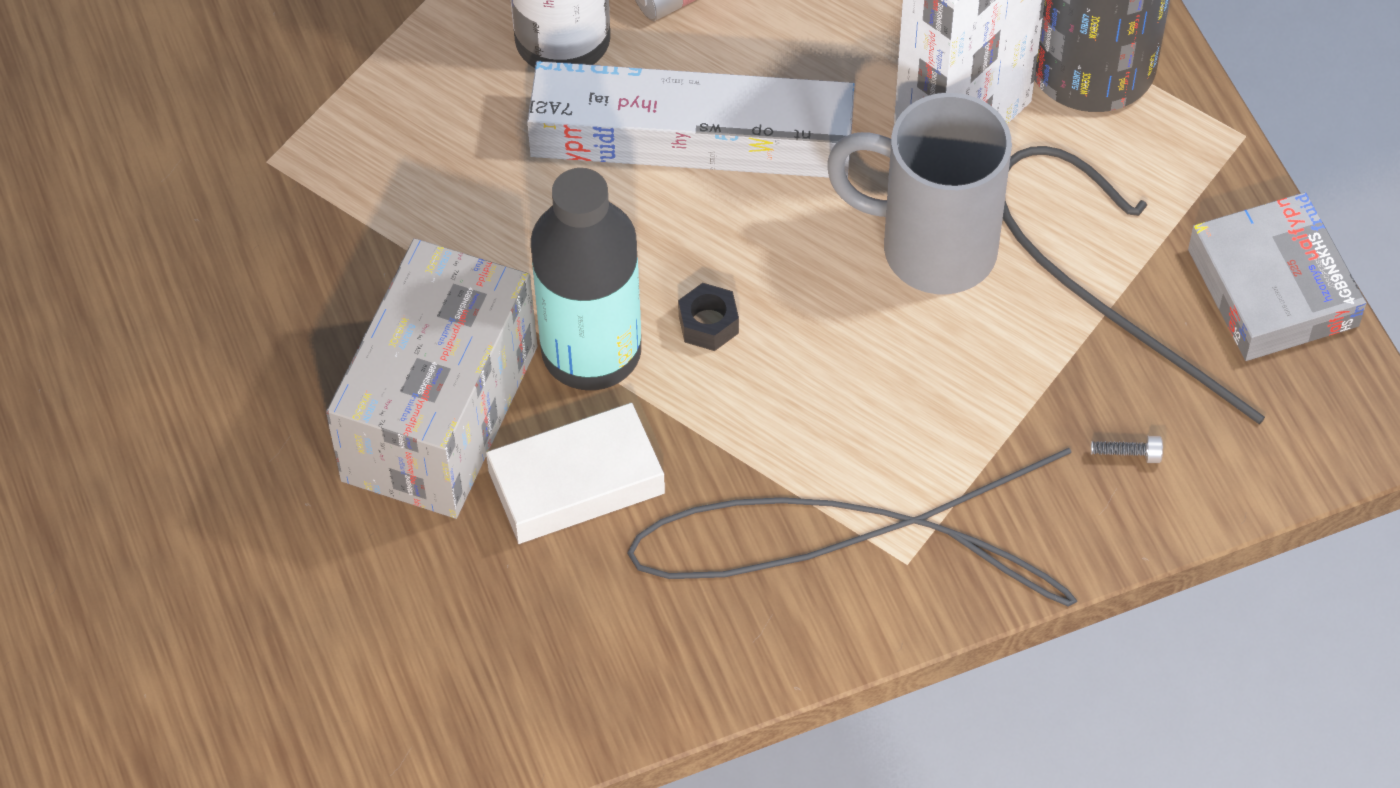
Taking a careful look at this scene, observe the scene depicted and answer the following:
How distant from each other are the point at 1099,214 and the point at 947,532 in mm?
236

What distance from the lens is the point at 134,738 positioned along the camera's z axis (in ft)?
5.500

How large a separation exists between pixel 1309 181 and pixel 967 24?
4.167ft

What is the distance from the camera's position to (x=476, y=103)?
189.3 cm

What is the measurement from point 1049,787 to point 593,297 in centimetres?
105.0

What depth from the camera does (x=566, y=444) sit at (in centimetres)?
174.2

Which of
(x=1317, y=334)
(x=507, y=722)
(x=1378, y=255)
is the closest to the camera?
(x=507, y=722)

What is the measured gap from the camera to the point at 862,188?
6.095 ft

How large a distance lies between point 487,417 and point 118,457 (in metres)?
0.212

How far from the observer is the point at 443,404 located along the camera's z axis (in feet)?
5.553

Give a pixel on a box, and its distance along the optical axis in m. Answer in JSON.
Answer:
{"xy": [433, 378], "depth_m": 1.701}

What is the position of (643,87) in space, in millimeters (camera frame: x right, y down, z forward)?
(-33, -181, 1852)

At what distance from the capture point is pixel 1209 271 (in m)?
1.807

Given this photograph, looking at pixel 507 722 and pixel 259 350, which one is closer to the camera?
pixel 507 722

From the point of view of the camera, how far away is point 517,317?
5.706 feet

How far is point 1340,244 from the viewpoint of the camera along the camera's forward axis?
289.9 cm

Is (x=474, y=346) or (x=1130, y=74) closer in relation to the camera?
(x=474, y=346)

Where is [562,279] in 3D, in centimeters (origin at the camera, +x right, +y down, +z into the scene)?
(-7.4, -6.2, 169.4)
